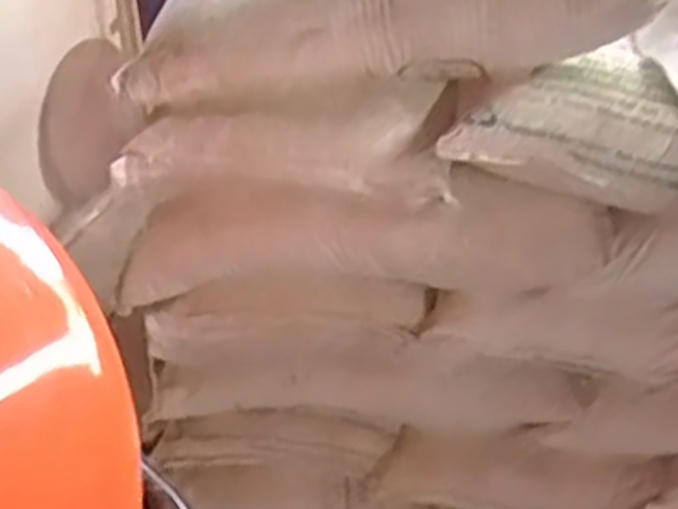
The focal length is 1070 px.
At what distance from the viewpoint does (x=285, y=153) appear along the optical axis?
1395mm

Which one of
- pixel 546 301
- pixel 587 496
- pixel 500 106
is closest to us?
pixel 500 106

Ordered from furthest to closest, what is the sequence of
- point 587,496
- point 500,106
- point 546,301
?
point 587,496, point 546,301, point 500,106

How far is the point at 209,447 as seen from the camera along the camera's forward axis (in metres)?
1.741

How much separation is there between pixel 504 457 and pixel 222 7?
2.616 feet

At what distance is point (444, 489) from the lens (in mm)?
1711

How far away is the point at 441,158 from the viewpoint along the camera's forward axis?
1.370m

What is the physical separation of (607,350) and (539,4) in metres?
0.497

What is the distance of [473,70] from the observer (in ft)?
4.630

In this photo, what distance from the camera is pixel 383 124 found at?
1406mm

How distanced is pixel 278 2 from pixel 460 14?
23.4 cm

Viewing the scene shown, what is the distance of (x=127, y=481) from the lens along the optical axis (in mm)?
976

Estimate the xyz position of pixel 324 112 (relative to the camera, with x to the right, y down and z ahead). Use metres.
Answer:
(-0.019, -0.186, 1.417)

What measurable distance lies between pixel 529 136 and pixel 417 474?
622 millimetres

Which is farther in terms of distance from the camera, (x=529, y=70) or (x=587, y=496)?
(x=587, y=496)

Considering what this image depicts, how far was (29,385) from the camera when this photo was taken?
871 mm

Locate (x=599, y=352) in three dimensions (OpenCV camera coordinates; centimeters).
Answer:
(36.9, 13.9, 152.7)

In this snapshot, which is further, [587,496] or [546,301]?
[587,496]

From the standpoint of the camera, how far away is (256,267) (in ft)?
4.987

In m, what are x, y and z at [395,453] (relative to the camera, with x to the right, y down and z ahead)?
(0.091, 0.318, 1.700)

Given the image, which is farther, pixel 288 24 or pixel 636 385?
pixel 636 385

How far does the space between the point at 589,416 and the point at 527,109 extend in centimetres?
51.0

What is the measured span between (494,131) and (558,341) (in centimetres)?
35.0
